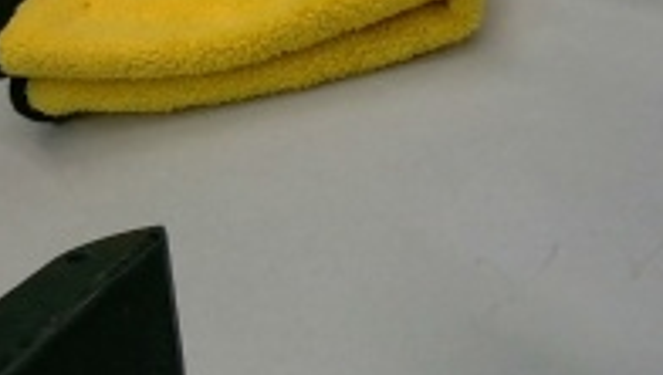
**depth of the surface at 350,315
(in cm) No need to be exact.**
17 cm

**Work out how far the surface at 252,79 is from the camera's viewpoint. (in cm) No need to be exact.**
22 cm

**Check if the surface at 641,231 is closer to camera than the surface at 394,21.**
Yes

**please estimate depth for the surface at 194,32
(in cm) No need to be exact.**
22 cm

**What depth would a depth sensor at the camera report for the surface at 228,42? (in cm) No need to be exact.**
22 cm

**How far from the camera would you say the surface at 417,130 is? (in cm) No need to be exact.**
20 cm

**How far would I have to move to get from the surface at 641,231 to the surface at 194,32 in a straight line? (in cm) No need to be exact.**
14 cm

